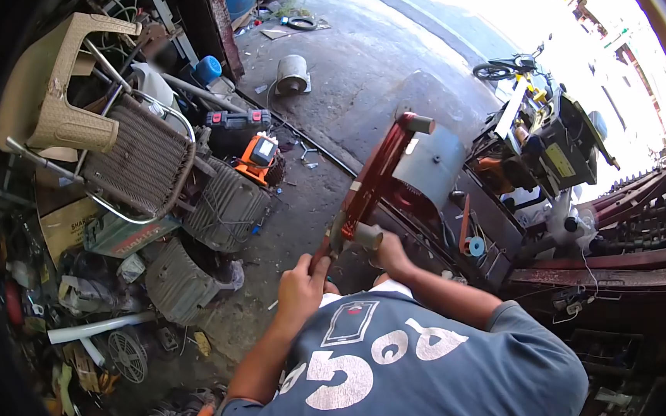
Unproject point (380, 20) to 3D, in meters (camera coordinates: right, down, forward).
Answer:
(0.542, -2.328, 2.227)

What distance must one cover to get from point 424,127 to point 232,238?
95.5cm

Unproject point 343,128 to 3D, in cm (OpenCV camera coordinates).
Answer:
(6.8, -53.5, 154.9)

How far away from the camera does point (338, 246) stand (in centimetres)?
44.3

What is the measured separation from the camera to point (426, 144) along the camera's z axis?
831mm

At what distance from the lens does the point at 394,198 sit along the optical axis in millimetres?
1040

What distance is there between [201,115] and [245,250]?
842 mm

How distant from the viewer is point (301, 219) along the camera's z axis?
1.438m

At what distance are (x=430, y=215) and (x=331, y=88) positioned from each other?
1.194 metres

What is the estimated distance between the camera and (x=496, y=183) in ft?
4.057

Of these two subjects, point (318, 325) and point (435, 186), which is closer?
point (318, 325)

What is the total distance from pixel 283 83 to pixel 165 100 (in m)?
0.948

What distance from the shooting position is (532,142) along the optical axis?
2.765 ft

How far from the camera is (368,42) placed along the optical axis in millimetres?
2044

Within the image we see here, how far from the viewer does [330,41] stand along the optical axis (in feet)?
6.069

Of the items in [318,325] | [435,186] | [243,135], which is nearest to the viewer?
[318,325]

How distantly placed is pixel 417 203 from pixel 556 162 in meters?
0.836

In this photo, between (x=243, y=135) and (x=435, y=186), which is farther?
(x=243, y=135)

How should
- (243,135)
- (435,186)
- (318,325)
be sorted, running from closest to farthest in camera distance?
1. (318,325)
2. (435,186)
3. (243,135)

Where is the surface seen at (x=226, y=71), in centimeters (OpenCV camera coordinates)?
(-79.9, -98.9, 141.0)

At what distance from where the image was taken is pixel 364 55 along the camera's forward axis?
1881 millimetres

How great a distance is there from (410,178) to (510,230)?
84.2 cm
